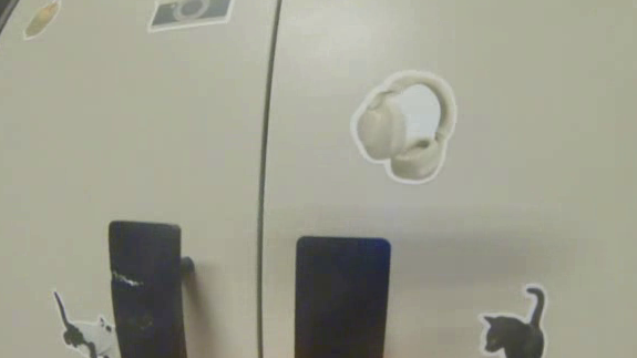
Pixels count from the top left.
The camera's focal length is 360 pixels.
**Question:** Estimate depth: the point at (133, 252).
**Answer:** 4.0 inches

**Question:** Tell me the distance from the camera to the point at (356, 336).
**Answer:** 3.6 inches

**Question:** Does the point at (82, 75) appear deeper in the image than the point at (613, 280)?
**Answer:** Yep

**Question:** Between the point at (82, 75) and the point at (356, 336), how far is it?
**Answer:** 7.3 inches

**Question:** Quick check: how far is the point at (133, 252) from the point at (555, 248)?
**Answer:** 6.6 inches

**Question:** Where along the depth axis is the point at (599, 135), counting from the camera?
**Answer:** 5.2 inches

